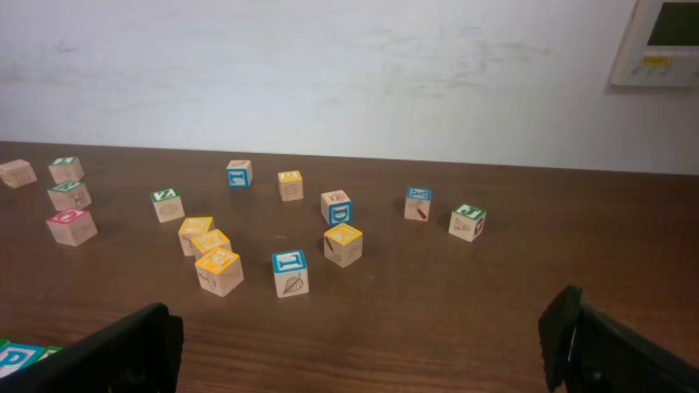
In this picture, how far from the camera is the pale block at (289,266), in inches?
12.8
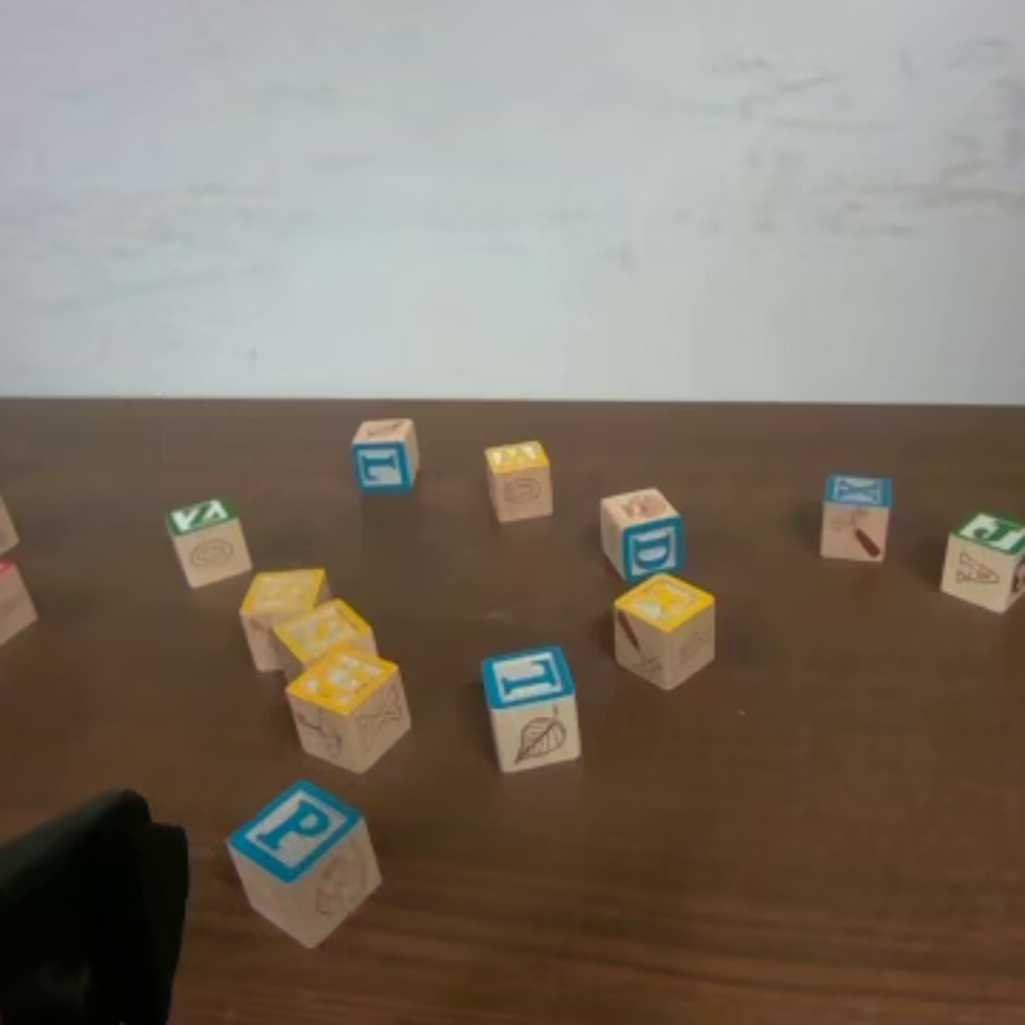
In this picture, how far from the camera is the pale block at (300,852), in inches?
10.6
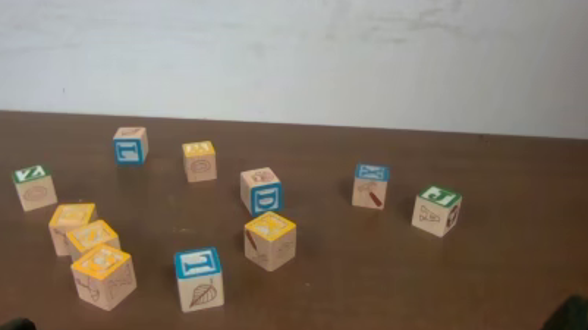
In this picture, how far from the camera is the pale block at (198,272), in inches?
12.7
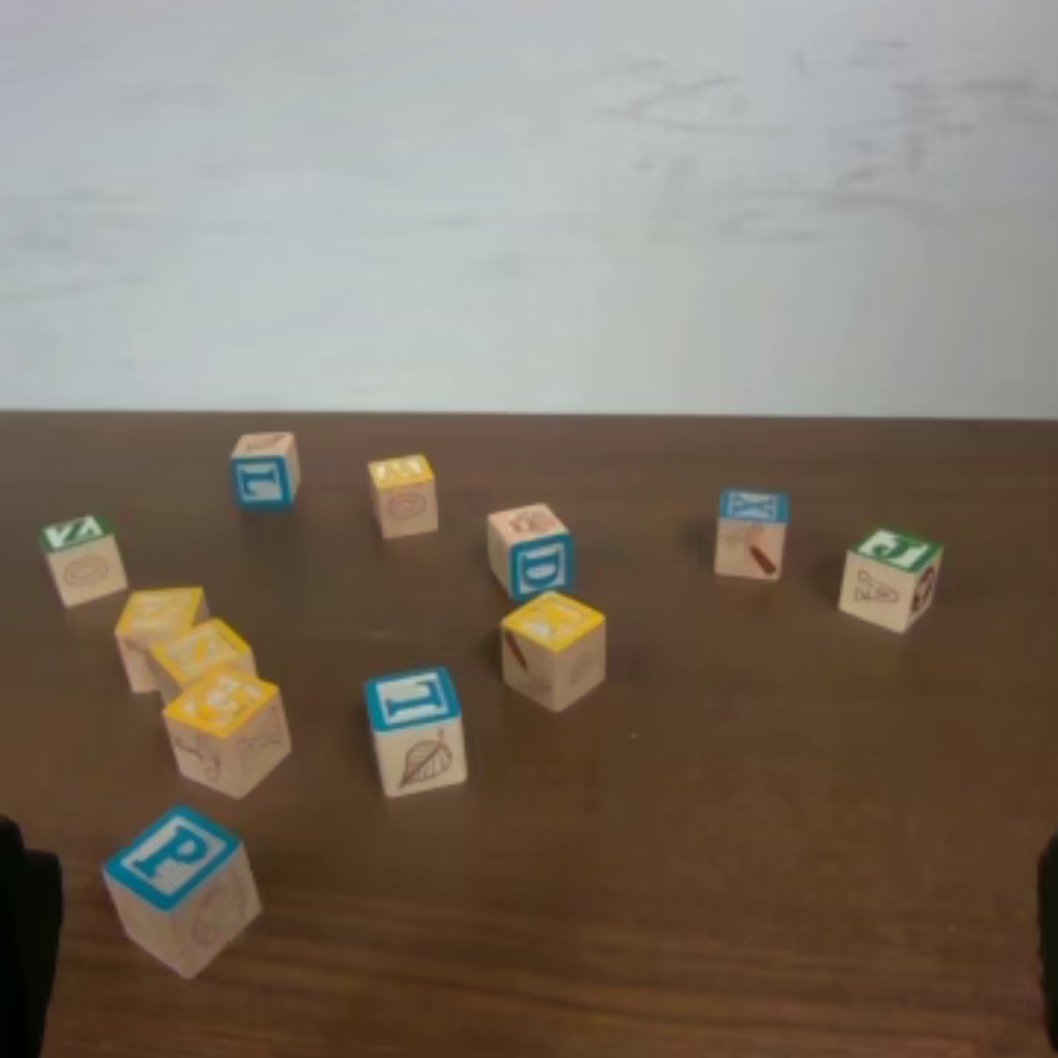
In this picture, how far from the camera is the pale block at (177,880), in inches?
10.6
